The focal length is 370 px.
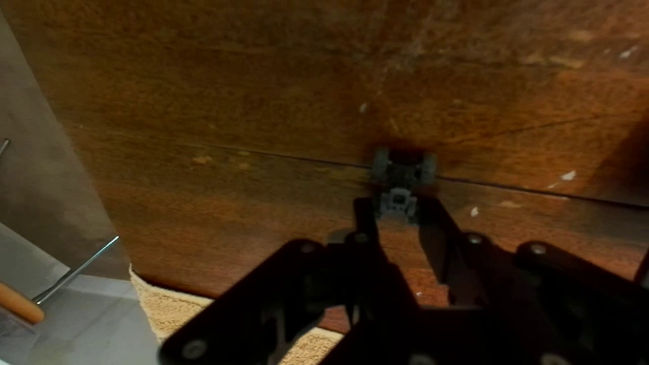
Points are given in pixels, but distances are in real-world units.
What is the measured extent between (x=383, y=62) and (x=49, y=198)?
70.73 inches

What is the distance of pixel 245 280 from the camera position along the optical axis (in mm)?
104

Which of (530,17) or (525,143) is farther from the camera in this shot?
(525,143)

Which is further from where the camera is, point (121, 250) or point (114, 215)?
point (121, 250)

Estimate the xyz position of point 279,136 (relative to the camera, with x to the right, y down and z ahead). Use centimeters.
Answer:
(-2.1, -2.1, 16.4)

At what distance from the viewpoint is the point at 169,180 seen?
0.642 feet

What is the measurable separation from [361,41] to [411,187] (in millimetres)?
65

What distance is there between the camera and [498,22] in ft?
0.39

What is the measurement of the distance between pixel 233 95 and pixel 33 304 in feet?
5.50

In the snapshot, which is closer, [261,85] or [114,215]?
[261,85]

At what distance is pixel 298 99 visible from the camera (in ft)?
0.49

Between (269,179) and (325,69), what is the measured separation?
0.07 metres

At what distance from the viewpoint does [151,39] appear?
0.14 m

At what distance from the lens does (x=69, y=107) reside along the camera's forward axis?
17.5 cm

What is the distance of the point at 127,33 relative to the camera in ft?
0.47

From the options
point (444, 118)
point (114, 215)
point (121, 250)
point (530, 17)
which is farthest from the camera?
point (121, 250)

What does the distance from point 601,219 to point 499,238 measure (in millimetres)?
42

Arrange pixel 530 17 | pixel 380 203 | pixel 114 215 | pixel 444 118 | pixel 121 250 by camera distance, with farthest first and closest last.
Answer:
pixel 121 250 → pixel 114 215 → pixel 380 203 → pixel 444 118 → pixel 530 17

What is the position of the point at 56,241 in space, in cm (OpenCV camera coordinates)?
(-125.0, 26.2, 171.5)

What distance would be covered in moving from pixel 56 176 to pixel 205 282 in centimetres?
149.8

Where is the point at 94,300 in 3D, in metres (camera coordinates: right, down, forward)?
(-1.168, 0.583, 1.865)

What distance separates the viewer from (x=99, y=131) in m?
0.18

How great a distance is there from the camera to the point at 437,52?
0.13m
